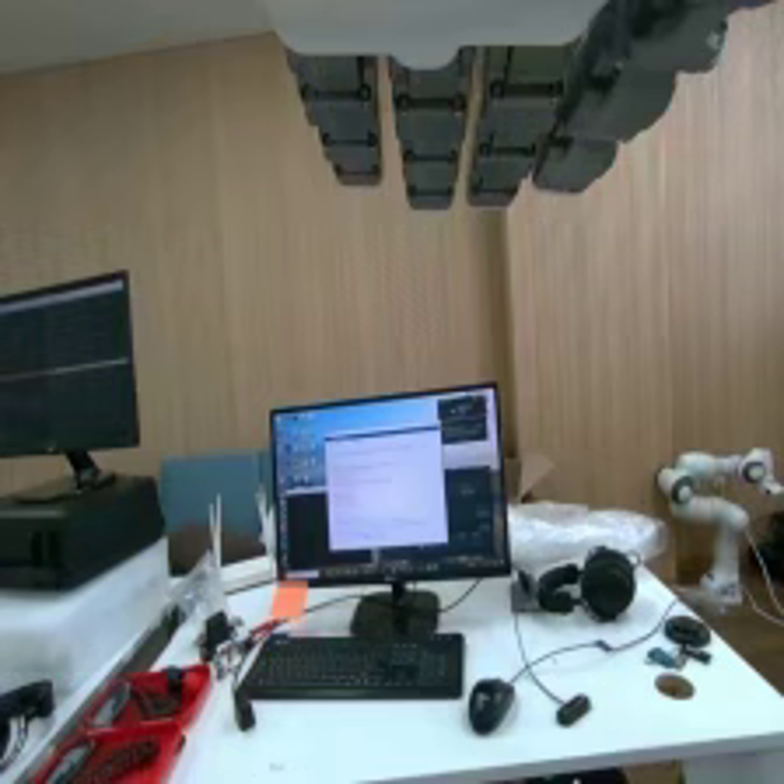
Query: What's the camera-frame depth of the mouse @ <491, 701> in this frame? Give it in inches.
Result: 31.3
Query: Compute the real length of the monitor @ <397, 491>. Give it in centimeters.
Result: 51.8
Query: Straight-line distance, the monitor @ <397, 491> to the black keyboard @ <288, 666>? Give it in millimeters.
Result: 356
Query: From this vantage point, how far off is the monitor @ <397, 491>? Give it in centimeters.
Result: 109.4
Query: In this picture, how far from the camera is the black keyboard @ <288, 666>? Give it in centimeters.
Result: 97.8
